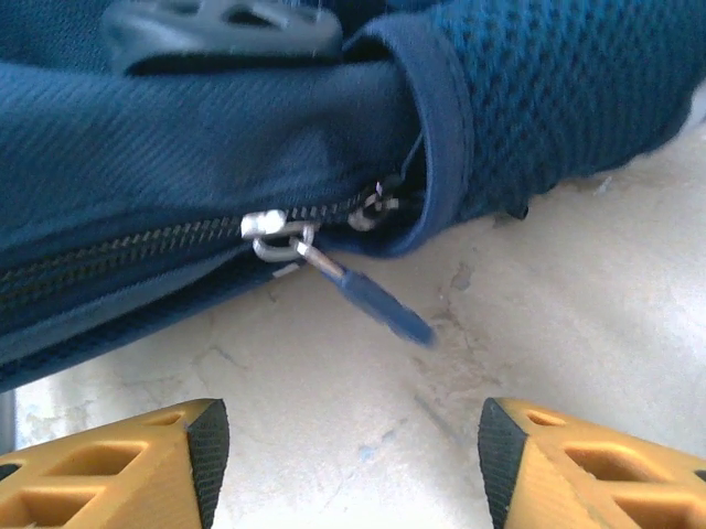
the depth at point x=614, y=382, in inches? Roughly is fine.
Around 6 inches
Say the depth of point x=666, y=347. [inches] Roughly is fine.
Around 6 inches
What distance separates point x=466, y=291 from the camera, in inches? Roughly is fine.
Around 8 inches
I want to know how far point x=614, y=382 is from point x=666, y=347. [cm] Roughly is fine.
Around 2 centimeters
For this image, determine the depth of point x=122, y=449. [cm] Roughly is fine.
Around 7 centimeters
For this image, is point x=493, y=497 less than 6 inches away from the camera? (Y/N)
Y
